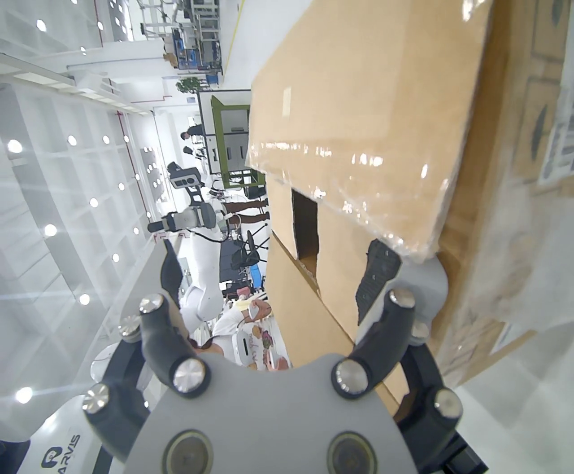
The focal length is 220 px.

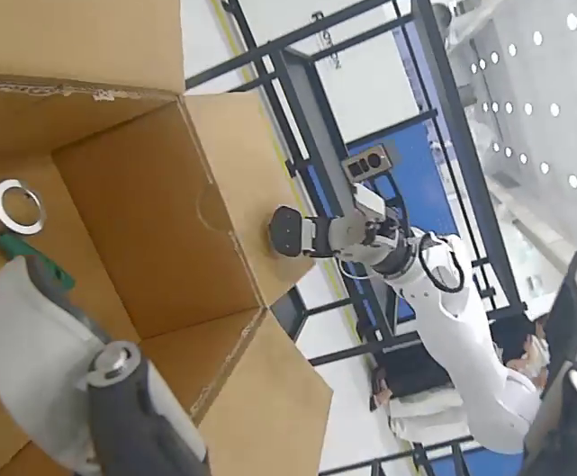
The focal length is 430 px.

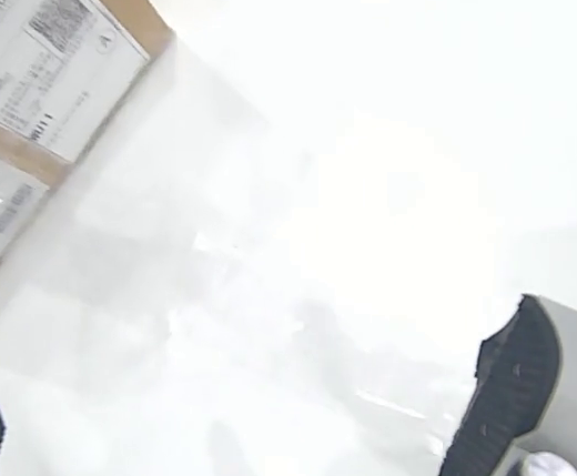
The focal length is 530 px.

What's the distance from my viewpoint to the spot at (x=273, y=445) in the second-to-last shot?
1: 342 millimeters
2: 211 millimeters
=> 1
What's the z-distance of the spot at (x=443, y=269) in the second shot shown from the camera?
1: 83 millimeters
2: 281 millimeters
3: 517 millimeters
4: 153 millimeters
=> 3
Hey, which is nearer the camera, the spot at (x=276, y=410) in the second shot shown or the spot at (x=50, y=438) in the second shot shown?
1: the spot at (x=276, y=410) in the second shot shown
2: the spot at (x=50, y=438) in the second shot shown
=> 2
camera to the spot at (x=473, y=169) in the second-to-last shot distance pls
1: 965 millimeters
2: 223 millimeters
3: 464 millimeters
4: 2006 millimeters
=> 1
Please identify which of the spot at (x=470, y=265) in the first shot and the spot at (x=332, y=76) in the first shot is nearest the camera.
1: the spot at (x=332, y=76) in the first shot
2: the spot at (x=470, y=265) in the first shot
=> 2
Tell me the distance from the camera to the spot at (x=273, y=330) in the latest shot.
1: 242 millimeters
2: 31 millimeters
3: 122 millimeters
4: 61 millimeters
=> 1
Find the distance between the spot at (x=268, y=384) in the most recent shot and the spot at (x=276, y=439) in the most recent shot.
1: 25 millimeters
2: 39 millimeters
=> 1
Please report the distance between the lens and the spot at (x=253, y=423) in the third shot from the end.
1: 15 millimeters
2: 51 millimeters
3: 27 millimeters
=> 2
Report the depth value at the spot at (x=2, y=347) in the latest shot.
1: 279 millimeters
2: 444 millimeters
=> 1
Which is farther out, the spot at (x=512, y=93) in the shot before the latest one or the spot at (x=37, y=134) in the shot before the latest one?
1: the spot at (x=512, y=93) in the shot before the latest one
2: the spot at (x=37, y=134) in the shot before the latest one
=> 1
